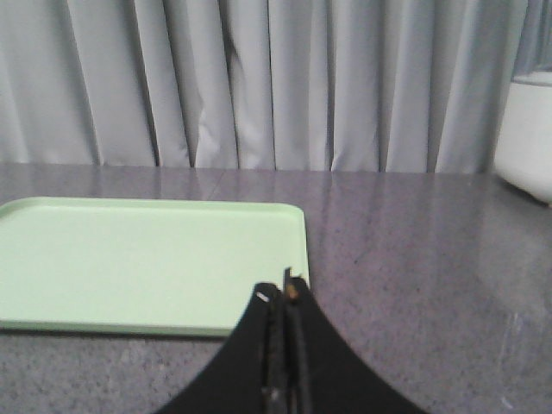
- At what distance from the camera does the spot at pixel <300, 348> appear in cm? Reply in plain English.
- The spot at pixel <300, 348> sits about 7.9 centimetres away.
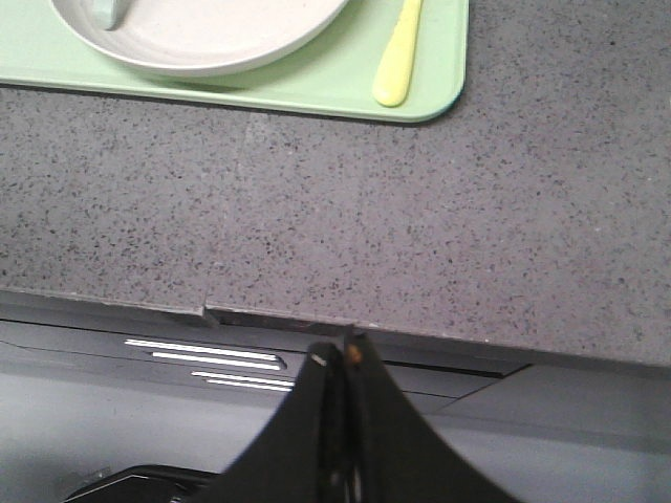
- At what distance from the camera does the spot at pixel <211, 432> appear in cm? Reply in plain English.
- The spot at pixel <211, 432> sits about 111.1 centimetres away.
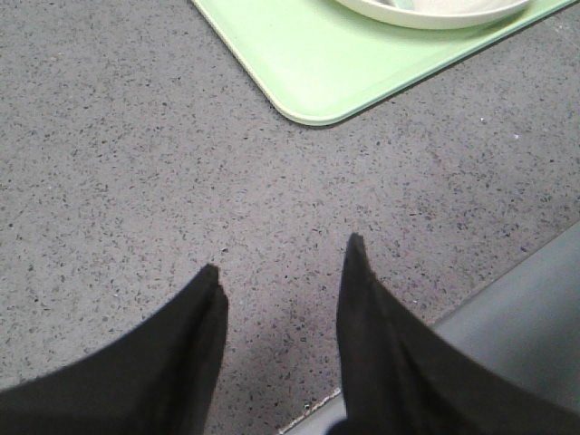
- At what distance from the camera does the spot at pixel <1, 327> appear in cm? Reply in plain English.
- The spot at pixel <1, 327> sits about 23.5 centimetres away.
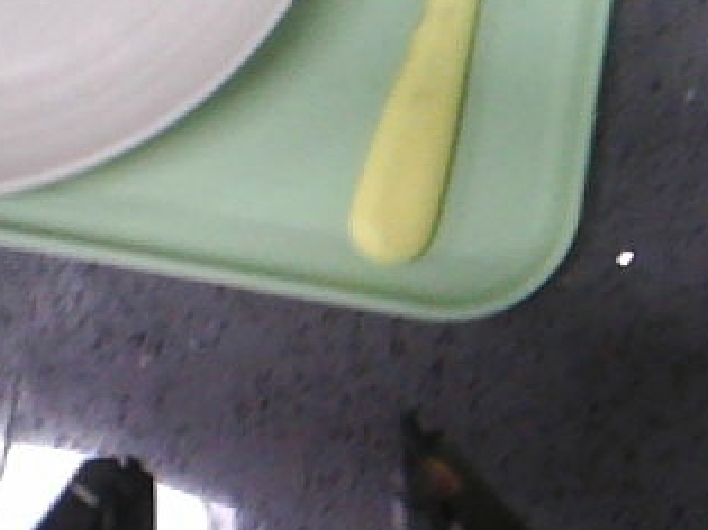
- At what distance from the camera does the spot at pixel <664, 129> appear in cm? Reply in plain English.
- The spot at pixel <664, 129> sits about 30.3 centimetres away.
